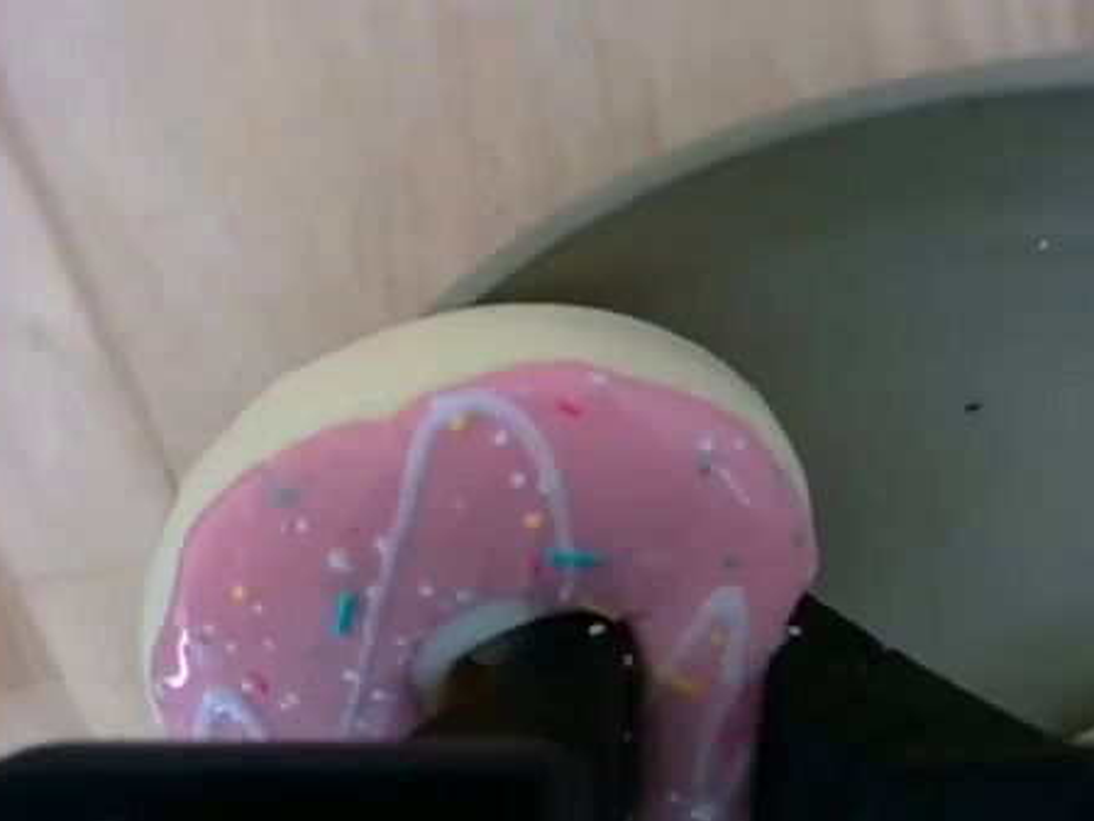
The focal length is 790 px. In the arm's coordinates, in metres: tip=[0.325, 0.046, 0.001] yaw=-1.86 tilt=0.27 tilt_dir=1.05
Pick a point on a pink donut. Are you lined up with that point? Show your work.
Pink donut: at (474, 550)
Going straight down, the gripper lands at: (674, 576)
Offset right in the picture ≈ -0.015 m
Offset up in the picture ≈ 0.016 m
Picture right, in the arm's axes = (cos(yaw), sin(yaw)) = (cos(-1.86), sin(-1.86)) = (-0.285, -0.958)
Picture up, in the arm's axes = (-sin(yaw), cos(yaw)) = (0.958, -0.285)
Move = offset right × picture right + offset up × picture up = -0.015 × (-0.285, -0.958) + 0.016 × (0.958, -0.285) = (0.020, 0.010) m
Goal = tip + move = (0.325, 0.046) + (0.020, 0.010) = (0.345, 0.056) m
Distance to move = √(0.020² + 0.010²) = 0.022 m
Lined up (within 0.02 m)? 0.022 ≥ 0.02, so no
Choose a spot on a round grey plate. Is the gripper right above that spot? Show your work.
Round grey plate: at (1083, 321)
Going straight down, the gripper lands at: (674, 576)
Offset right in the picture ≈ 0.047 m
Offset up in the picture ≈ 0.037 m
Picture right, in the arm's axes = (cos(yaw), sin(yaw)) = (cos(-1.86), sin(-1.86)) = (-0.285, -0.958)
Picture up, in the arm's axes = (-sin(yaw), cos(yaw)) = (0.958, -0.285)
Move = offset right × picture right + offset up × picture up = 0.047 × (-0.285, -0.958) + 0.037 × (0.958, -0.285) = (0.022, -0.056) m
Goal = tip + move = (0.325, 0.046) + (0.022, -0.056) = (0.347, -0.010) m
Distance to move = √(0.022² + (-0.056)²) = 0.060 m
Lined up (within 0.02 m)? 0.060 ≥ 0.02, so no
